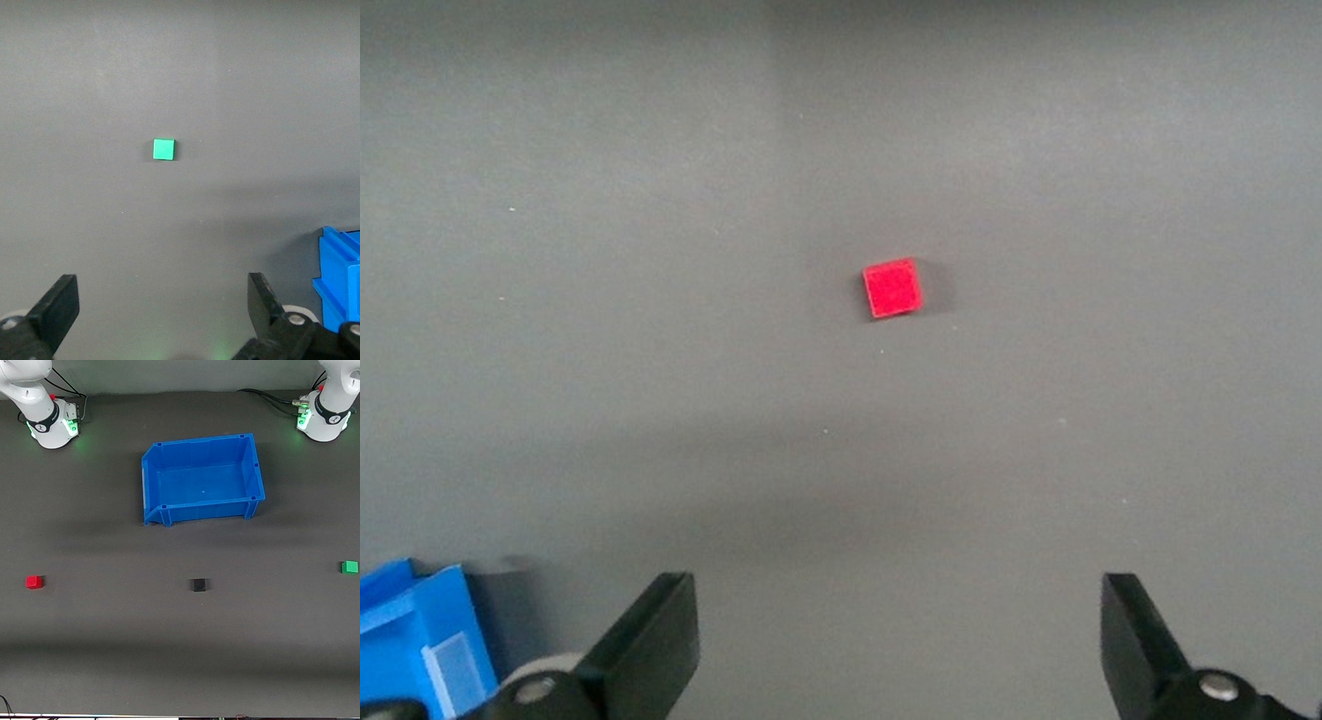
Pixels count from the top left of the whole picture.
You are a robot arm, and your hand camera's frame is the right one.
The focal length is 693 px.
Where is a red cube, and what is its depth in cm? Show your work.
Location: (893, 290)
Edges: (867, 293), (919, 284)
Apparent span = sqrt((919 - 867)**2 + (293 - 284)**2) = 53 px
Physical span ~ 3.9 cm
Depth = focal length * physical span / apparent span = 693 * 3.9 / 53 = 51.0 cm
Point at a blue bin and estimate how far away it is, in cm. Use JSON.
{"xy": [409, 640], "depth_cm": 52.0}
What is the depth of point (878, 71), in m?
0.508
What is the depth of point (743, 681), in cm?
60.1
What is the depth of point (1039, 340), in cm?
54.5
